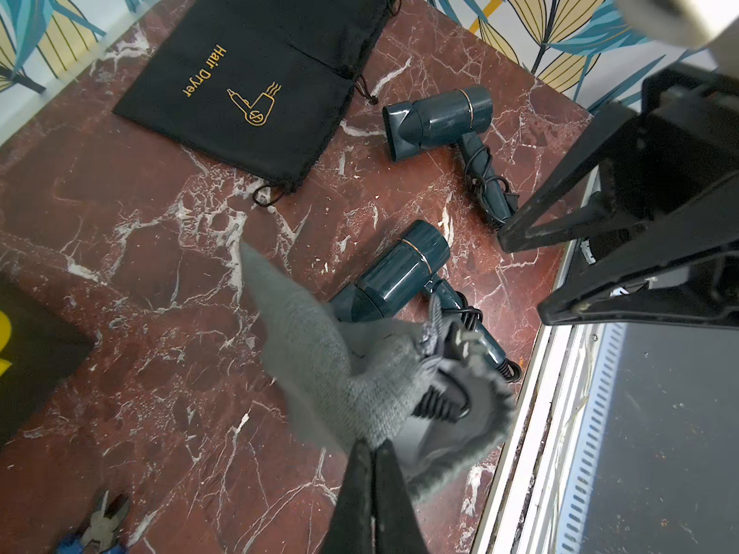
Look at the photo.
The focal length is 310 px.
Input: Give an estimate of the distance between the spot at <213, 384> and the spot at <12, 18>. Use cm. A rough figure will do.
Output: about 45 cm
Input: Please report the distance between the lens and the spot at <693, 204>. Use cm. A rough figure will do.
Output: about 11 cm
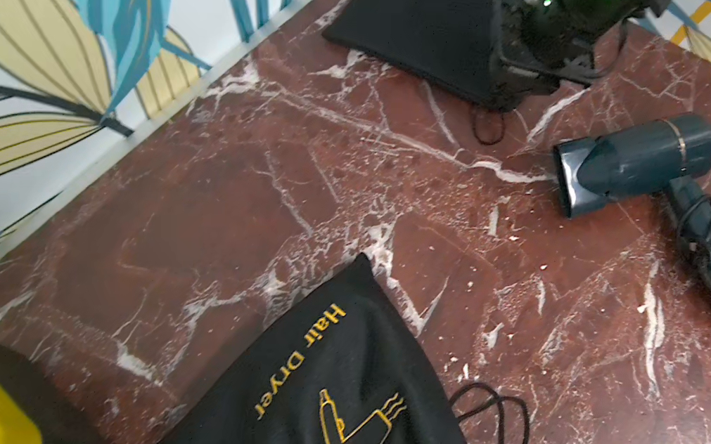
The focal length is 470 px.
Input: Give an estimate of the distance between the black drawstring bag seen at <349, 439> and the spot at <421, 234>. Use cm. A rough figure will do.
Output: about 20 cm
Input: Please report the distance between the lens and the black drawstring bag seen at <349, 439>. Use cm. A rough figure will do.
Output: about 33 cm
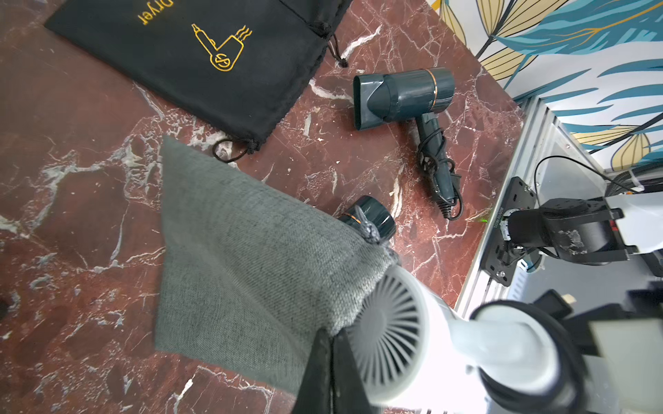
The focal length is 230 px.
Input: Give an estimate of the distance between the dark teal hair dryer seen at <405, 95> and the spot at <174, 132>. Use cm. A rough figure will do.
Output: about 31 cm
Input: Please report the distance between the lens and the spot at <426, 149>. Use cm. A rough figure will do.
Output: about 37 cm
